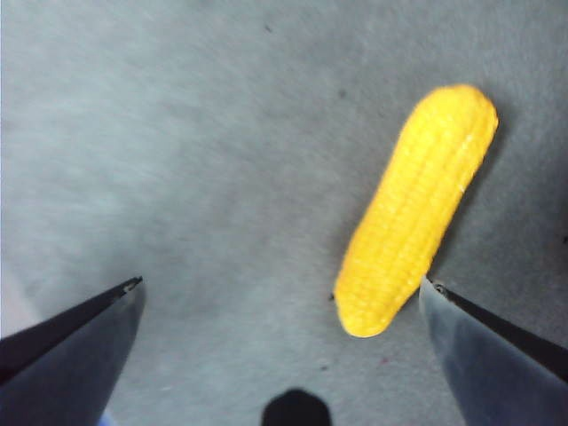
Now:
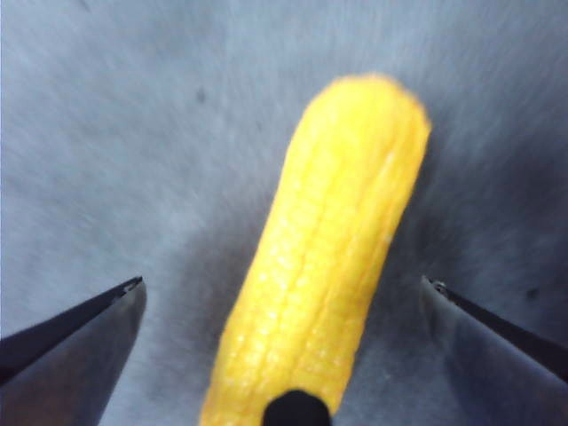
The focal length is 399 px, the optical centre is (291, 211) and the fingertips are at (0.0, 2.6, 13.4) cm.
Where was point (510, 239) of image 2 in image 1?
[555, 200]
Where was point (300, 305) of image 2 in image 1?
[402, 222]
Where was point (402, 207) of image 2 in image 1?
[474, 170]
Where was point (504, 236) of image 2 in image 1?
[551, 197]
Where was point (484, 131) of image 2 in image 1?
[547, 123]
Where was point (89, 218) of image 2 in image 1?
[267, 170]
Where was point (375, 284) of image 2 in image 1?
[451, 216]
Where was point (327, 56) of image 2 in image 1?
[433, 66]
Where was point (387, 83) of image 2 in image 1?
[472, 90]
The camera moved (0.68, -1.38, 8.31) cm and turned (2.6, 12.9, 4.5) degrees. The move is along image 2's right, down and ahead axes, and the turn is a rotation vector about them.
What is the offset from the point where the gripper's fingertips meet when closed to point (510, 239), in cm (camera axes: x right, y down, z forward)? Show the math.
Same point in image 1: (555, 200)
Lens distortion: small
With the camera's turn undone = (555, 200) rotated by (-2.6, -12.9, -4.5) degrees = (440, 203)
Shift in x = 440 - 510 = -70 px
Pixels from centre = 440 - 291 = 149 px
Depth = (focal length × move right - pixels from centre × move ahead) / shift = (399 × 0.68 - 149 × 8.31) / (-70) = (271.32 - 1238.19) / (-70) = -966.87 / (-70) = 13.8 cm
Right of the camera = (x - centre x) × depth / focal length = (510 - 291) × 13.8 / 399 = 7.6 cm
Down from the camera = (y - centre y) × depth / focal length = (239 - 211) × 13.8 / 399 = 1.0 cm
Offset = (right, down, depth) - fingertips = (7.6, 1.0, 13.8) - (0.0, 2.6, 13.4) = (7.6, -1.6, 0.4) cm
Between the fingers? no
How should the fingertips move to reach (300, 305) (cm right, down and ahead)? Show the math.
Same point in image 1: (402, 222)
Lens distortion: small
With the camera's turn undone = (402, 222) rotated by (-2.6, -12.9, -4.5) degrees = (311, 234)
Shift in y = 234 - 305 = -71 px
Pixels from centre = 234 - 211 = 23 px
Depth = (focal length × move down - pixels from centre × move ahead) / shift = (399 × (-1.38) - 23 × 8.31) / (-71) = (-550.62 - 191.13) / (-71) = -741.75 / (-71) = 10.4 cm
Right of the camera = (x - centre x) × depth / focal length = (300 - 291) × 10.4 / 399 = 0.2 cm
Down from the camera = (y - centre y) × depth / focal length = (305 - 211) × 10.4 / 399 = 2.5 cm
Offset = (right, down, depth) - fingertips = (0.2, 2.5, 10.4) - (0.0, 2.6, 13.4) = (0.2, -0.1, -3.0) cm
Between the fingers? maybe
